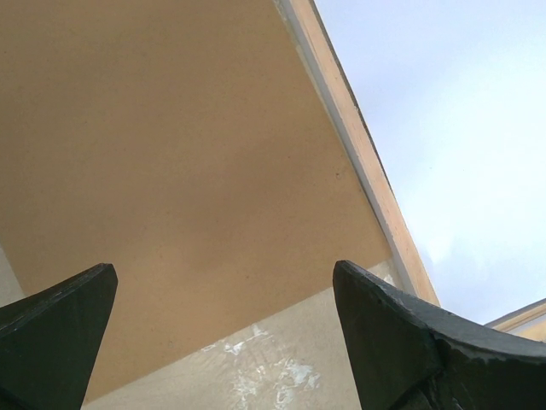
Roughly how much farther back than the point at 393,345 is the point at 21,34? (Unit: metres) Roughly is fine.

0.21

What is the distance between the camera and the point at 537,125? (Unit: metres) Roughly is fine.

0.35

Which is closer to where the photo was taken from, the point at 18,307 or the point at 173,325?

point at 18,307

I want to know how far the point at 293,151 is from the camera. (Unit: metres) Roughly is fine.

0.33

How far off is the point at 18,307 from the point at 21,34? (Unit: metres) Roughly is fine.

0.32

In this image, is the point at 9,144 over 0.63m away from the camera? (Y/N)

N.

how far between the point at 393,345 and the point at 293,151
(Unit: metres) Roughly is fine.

0.24

